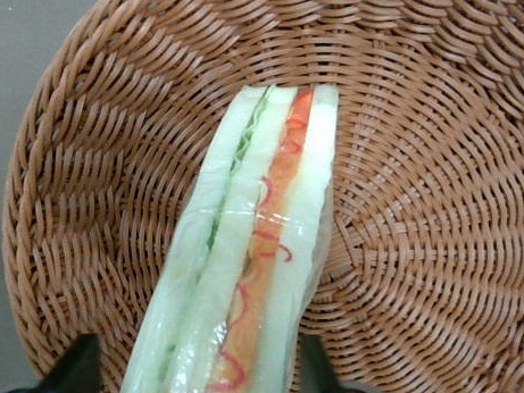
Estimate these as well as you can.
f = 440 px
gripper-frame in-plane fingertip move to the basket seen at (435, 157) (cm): right by 11.1, up by 6.8
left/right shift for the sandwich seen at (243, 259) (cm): right by 1.5
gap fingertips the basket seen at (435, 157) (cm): 14.4
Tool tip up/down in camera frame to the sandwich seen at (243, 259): up
